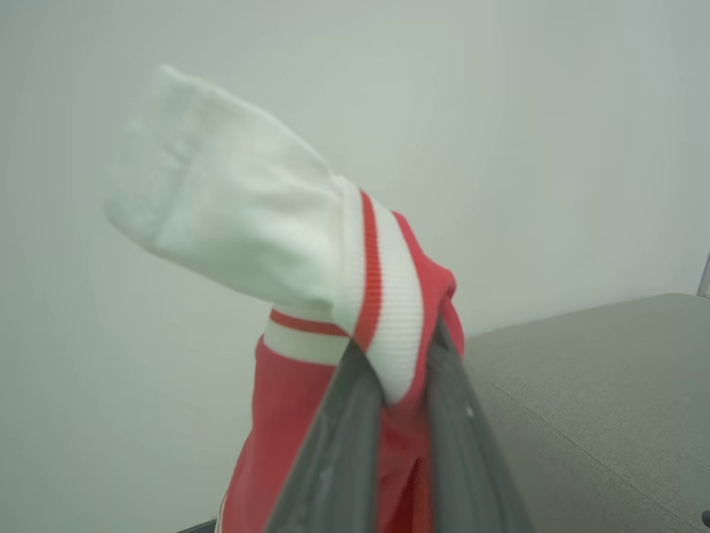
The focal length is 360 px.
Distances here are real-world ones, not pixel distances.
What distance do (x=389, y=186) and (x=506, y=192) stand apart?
275 mm

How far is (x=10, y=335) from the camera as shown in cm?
43.5

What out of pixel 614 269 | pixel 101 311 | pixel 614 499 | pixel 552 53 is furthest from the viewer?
pixel 614 269

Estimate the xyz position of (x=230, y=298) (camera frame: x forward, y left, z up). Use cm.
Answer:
(53.1, 17.6, -4.6)

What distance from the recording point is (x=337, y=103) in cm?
52.7

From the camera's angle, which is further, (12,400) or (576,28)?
(576,28)

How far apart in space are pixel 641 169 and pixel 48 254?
1.259m

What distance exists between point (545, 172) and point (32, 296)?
0.871 meters

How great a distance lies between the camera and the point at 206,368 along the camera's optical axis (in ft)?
1.792

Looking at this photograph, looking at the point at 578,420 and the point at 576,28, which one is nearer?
the point at 578,420

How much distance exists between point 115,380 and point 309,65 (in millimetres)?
495

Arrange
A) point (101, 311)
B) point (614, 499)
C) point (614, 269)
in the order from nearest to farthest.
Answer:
point (614, 499) < point (101, 311) < point (614, 269)

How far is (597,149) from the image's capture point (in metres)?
0.783

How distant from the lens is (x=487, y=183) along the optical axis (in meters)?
0.681

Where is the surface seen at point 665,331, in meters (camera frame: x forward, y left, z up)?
(0.756, -0.747, -0.155)

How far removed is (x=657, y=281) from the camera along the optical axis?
112.6cm

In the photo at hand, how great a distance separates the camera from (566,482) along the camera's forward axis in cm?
41.4

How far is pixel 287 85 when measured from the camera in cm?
49.5

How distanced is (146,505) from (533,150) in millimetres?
930

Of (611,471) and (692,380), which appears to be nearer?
(611,471)

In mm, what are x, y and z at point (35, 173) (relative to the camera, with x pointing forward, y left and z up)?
(411, 343, 100)

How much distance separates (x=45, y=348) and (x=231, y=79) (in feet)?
1.305

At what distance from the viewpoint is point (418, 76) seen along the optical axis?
566 mm
